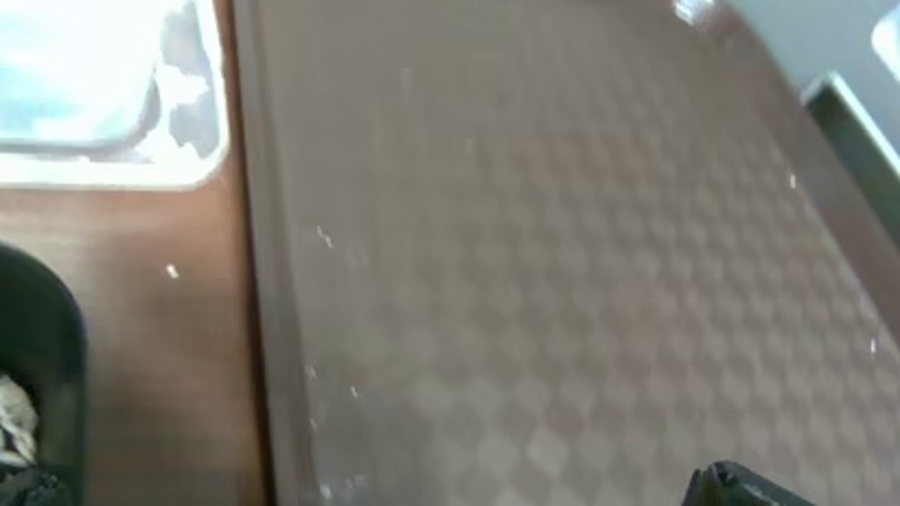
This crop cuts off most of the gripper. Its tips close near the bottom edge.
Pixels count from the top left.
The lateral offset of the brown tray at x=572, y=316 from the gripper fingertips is 69 millimeters right.
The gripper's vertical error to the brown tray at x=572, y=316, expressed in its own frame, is 56 millimeters down.
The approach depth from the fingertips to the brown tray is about 141 millimeters.
